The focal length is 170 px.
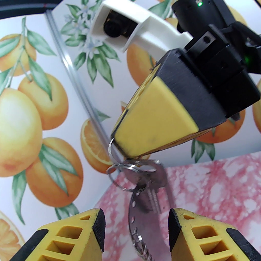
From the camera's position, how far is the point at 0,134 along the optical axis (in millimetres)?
439

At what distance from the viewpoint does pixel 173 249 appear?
73mm

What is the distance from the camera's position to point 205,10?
0.146 m

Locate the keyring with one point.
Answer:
(132, 203)

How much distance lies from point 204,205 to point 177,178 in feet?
0.616

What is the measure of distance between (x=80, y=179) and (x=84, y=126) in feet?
0.770

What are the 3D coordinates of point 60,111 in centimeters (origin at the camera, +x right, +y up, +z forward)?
(-29.1, 7.8, 67.1)

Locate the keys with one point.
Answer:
(154,183)

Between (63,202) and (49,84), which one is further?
(49,84)

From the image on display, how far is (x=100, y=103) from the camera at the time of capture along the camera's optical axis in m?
0.773

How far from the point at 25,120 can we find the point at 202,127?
0.609m

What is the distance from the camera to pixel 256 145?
54.2cm

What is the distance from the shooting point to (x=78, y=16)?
1.990 feet

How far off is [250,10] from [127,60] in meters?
0.517

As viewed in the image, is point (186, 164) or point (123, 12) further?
point (186, 164)

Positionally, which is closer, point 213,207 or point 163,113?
point 163,113

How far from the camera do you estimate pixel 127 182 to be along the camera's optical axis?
747 millimetres

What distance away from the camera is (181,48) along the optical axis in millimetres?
133

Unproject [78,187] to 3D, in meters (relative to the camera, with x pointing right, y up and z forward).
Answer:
(-0.218, -0.234, 0.662)
